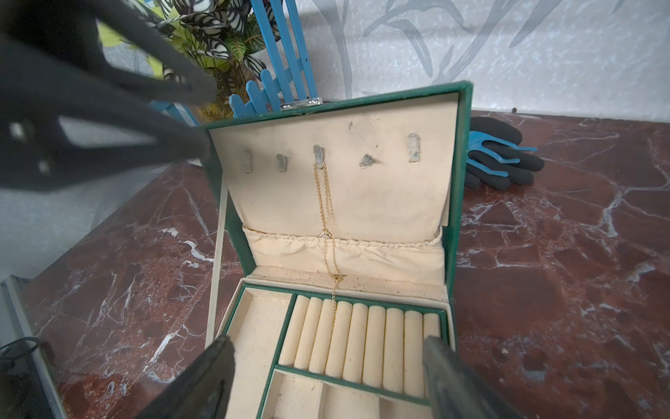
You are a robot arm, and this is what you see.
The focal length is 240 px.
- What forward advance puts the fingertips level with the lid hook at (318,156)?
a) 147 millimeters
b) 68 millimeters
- a
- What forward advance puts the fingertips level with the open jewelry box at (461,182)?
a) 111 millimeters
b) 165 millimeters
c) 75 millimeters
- a
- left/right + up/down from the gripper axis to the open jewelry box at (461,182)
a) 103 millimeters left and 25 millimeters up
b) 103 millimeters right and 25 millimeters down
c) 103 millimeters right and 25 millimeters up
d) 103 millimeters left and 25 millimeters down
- c
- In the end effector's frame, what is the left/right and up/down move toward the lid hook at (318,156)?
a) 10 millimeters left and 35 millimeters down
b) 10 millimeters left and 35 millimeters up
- b
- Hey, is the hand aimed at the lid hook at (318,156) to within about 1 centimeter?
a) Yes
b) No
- b
